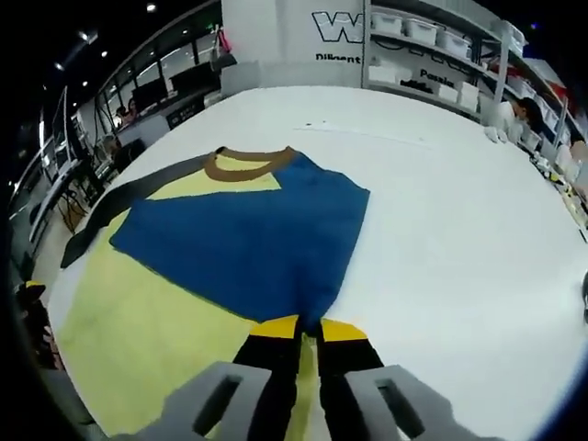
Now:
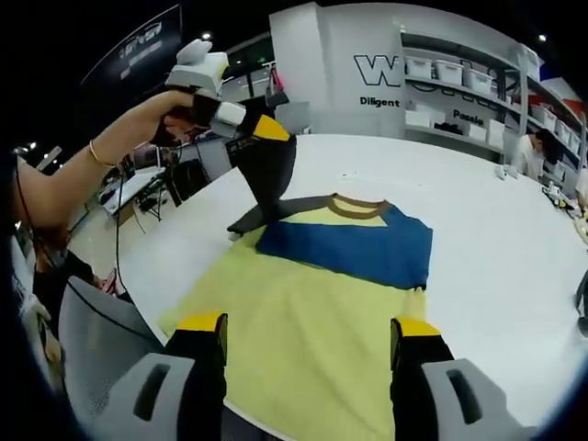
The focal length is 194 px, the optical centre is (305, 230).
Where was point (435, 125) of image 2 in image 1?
[401, 82]
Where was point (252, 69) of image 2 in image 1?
[198, 36]
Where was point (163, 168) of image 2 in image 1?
[75, 161]
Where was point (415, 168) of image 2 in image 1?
[404, 119]
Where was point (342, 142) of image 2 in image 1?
[299, 92]
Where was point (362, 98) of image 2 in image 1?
[318, 55]
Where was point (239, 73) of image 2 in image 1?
[185, 42]
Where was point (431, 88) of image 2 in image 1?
[398, 46]
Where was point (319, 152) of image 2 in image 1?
[269, 103]
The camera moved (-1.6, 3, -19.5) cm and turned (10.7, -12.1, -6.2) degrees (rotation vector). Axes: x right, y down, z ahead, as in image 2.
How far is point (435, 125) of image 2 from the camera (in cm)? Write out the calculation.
Match in image 1: (401, 82)
Lens distortion: too large to triangulate
Depth by eye ~ 151.5 cm
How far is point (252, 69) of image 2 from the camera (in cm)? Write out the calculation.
Match in image 1: (198, 36)
Lens distortion: too large to triangulate
Depth by eye ~ 258.2 cm
